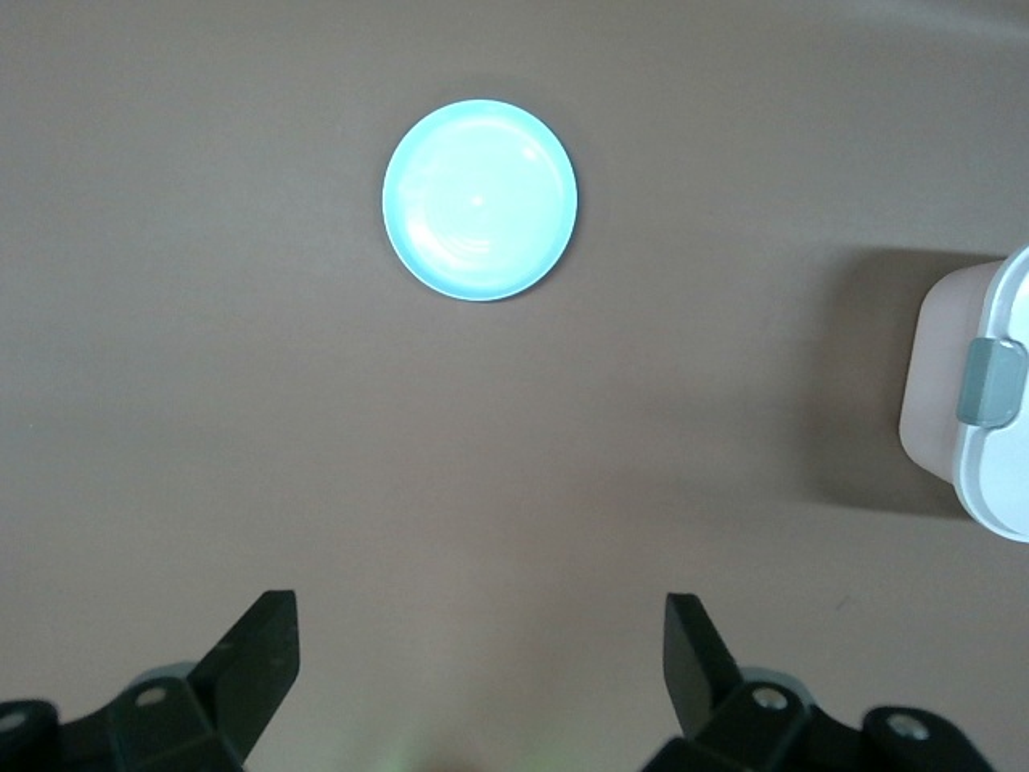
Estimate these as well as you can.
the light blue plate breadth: 0.19 m.
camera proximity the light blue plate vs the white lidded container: The white lidded container.
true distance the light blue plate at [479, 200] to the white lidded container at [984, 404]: 0.45 m.
